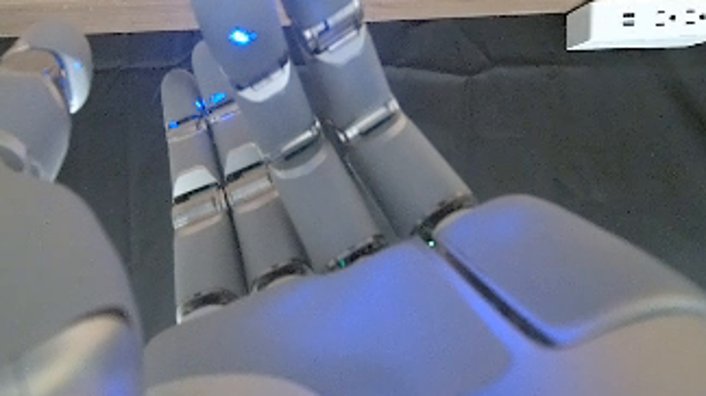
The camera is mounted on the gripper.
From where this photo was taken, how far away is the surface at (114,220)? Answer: 705 millimetres
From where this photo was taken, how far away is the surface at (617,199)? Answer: 685 millimetres
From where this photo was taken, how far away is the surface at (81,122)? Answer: 691 millimetres
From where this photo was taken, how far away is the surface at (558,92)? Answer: 681 millimetres
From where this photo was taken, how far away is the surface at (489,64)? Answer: 680 millimetres
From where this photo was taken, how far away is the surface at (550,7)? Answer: 638 millimetres
